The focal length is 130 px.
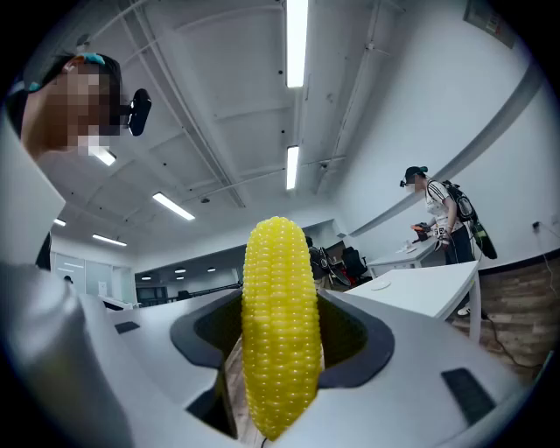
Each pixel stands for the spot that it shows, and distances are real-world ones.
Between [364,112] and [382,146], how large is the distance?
2.439 feet

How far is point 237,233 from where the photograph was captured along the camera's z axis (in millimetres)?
4027

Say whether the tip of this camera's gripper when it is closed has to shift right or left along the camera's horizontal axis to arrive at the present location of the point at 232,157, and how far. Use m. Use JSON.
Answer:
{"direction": "left", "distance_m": 1.019}

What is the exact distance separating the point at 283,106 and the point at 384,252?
11.747 feet

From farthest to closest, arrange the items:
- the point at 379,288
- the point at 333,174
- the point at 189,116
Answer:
1. the point at 333,174
2. the point at 189,116
3. the point at 379,288

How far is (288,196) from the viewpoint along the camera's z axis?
434.9cm

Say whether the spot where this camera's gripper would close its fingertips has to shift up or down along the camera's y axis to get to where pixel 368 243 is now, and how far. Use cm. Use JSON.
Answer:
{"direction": "down", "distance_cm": 44.9}

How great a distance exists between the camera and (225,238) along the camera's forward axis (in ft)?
13.00

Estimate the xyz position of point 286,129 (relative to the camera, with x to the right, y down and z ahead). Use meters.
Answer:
(0.109, -1.827, 2.244)

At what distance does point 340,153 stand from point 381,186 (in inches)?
49.26

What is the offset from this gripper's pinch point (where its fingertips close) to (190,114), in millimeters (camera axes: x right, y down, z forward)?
(-1324, -1676, 1276)

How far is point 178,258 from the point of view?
12.082 feet

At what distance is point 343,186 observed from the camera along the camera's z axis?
3.35 metres

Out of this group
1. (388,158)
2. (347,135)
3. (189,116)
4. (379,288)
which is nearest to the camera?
(379,288)

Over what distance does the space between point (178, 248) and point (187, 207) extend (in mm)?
1482

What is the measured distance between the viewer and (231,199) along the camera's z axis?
3864mm

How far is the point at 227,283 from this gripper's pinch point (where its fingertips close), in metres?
7.90

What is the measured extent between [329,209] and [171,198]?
4794mm

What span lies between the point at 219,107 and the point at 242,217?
308.5cm

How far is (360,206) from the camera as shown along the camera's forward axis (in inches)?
115.50

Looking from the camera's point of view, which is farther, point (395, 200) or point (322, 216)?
point (322, 216)

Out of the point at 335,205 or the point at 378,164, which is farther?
the point at 335,205

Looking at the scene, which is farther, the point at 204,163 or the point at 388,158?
the point at 204,163

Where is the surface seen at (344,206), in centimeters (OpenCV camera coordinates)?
(184.1, -50.9, 362.2)

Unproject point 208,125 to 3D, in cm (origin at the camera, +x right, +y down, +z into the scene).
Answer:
(-117.1, -160.6, 170.1)

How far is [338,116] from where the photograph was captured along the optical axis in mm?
1930

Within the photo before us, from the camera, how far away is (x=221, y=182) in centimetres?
303.6
